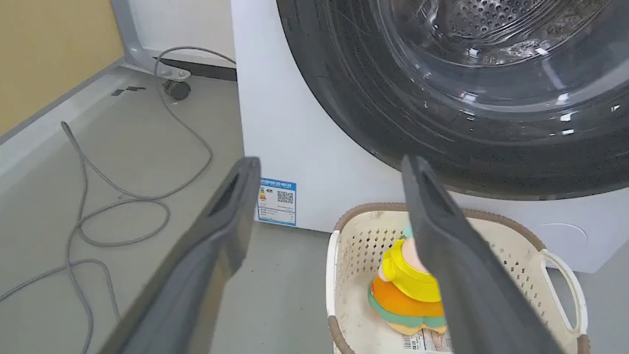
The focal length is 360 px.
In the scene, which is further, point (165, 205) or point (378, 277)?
point (165, 205)

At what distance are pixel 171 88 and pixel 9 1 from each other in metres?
0.383

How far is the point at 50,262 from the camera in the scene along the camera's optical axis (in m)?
0.622

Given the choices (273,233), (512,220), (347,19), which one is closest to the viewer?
(347,19)

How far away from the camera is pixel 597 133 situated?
0.381 meters

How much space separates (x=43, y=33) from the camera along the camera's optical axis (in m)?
0.755

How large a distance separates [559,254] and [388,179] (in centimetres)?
31.5

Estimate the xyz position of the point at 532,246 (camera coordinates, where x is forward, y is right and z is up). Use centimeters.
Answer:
(48.5, 30.3, -9.8)

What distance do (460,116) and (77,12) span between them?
885 millimetres

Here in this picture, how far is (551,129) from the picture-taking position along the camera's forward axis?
0.400 metres

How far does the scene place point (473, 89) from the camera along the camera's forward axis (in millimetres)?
426

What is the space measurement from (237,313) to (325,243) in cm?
18.5

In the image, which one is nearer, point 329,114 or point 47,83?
point 329,114

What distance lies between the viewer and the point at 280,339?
1.771ft

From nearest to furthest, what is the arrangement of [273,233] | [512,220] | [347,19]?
[347,19] < [512,220] < [273,233]

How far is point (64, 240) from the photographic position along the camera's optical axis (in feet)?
2.153

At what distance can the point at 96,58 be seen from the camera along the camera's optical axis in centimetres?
90.9

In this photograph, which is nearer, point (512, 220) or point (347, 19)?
point (347, 19)

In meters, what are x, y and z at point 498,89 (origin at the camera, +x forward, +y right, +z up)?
(0.420, 0.227, 0.107)

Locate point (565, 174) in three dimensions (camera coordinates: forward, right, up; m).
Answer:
(0.403, 0.297, 0.002)

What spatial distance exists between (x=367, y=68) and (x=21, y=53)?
2.429 feet

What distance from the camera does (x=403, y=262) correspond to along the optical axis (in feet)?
1.596

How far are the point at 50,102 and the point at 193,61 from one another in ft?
1.245
